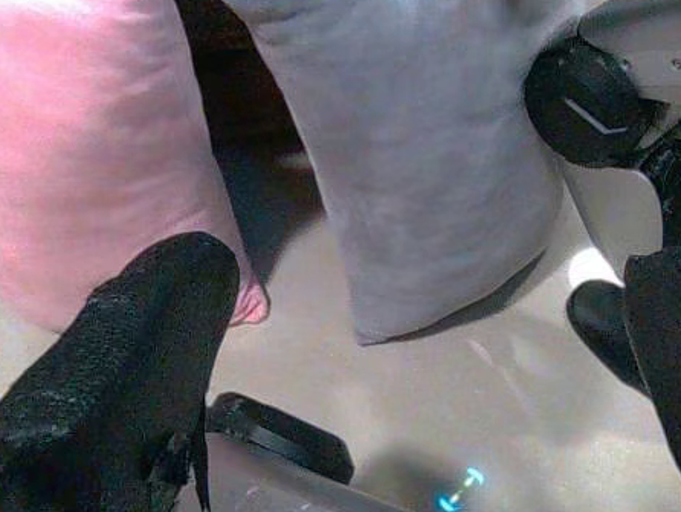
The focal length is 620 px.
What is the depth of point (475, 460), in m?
0.573
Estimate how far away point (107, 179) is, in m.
0.444
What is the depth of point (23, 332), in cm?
63.3
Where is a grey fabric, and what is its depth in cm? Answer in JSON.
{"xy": [397, 54], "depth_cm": 37.9}
